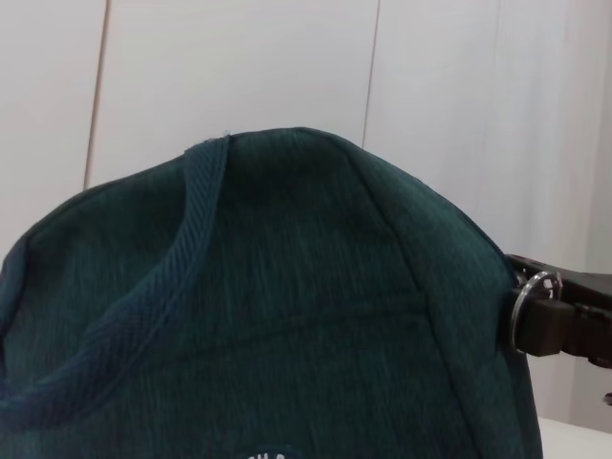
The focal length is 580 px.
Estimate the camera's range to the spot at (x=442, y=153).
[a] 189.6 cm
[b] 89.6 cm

b

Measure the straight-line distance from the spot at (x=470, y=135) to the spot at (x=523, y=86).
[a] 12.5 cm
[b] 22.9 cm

b

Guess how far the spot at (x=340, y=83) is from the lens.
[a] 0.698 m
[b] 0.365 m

a

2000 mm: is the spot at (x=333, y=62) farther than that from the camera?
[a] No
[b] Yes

a

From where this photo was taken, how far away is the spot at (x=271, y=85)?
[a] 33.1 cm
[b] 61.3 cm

b

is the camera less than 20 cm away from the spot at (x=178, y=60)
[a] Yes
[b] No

b

